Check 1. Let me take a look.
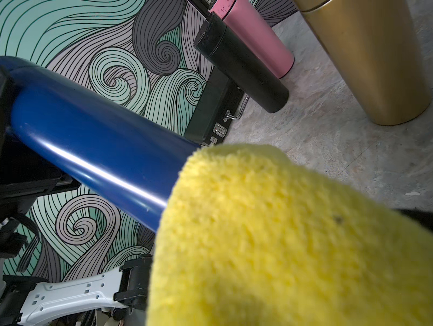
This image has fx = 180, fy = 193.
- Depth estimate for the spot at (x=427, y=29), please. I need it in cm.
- 25.4 centimetres
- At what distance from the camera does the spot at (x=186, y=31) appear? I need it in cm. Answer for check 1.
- 68.3 centimetres
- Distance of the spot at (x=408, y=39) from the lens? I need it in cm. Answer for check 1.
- 16.7 centimetres
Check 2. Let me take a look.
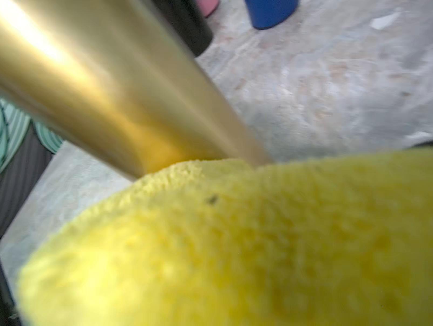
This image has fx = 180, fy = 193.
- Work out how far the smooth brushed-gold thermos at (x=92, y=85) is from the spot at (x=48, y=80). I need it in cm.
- 1.4 centimetres
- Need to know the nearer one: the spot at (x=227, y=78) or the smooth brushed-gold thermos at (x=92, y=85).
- The smooth brushed-gold thermos at (x=92, y=85)
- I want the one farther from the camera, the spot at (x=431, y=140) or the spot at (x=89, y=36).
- The spot at (x=431, y=140)
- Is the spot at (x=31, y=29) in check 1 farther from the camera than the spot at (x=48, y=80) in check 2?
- Yes
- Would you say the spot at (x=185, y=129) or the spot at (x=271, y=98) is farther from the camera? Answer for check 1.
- The spot at (x=185, y=129)
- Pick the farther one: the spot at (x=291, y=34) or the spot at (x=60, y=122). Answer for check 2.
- The spot at (x=291, y=34)
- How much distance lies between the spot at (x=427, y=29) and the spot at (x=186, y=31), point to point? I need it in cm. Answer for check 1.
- 65.8 centimetres
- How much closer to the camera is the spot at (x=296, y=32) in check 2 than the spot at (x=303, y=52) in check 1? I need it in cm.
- 21.2 centimetres
